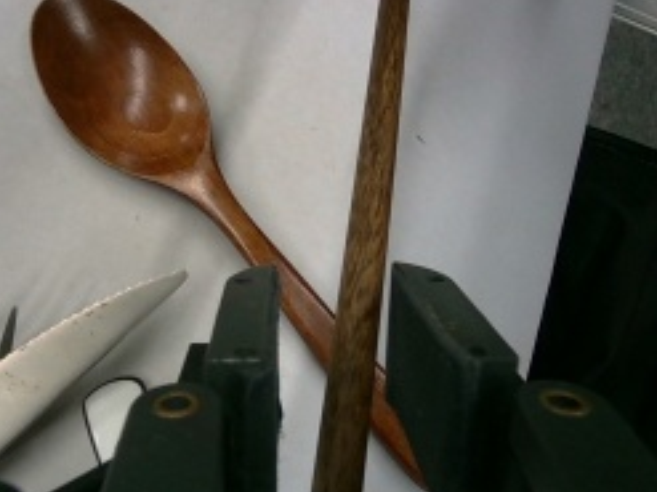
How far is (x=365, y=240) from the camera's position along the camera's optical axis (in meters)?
0.094

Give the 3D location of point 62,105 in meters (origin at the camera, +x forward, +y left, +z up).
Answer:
(0.164, 0.078, 0.041)

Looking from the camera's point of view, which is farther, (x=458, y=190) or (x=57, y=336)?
(x=458, y=190)

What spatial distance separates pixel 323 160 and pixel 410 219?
0.035m

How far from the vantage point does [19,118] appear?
174 millimetres

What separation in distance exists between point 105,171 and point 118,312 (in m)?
0.054

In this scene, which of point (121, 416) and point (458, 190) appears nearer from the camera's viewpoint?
point (121, 416)

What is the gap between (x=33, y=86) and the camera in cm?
17.8

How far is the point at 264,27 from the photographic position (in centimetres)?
20.3

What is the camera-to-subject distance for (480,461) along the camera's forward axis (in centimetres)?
7.6

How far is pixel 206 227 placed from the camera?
0.177 metres

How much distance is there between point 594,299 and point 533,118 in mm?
82

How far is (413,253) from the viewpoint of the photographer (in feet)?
0.620

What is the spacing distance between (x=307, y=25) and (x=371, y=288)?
0.143m

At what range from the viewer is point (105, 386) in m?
0.153

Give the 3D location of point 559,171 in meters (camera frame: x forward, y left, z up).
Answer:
(0.211, -0.081, 0.026)

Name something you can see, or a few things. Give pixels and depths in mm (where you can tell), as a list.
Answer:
- chopstick (363, 259)
- brown wooden spoon (121, 94): 167 mm
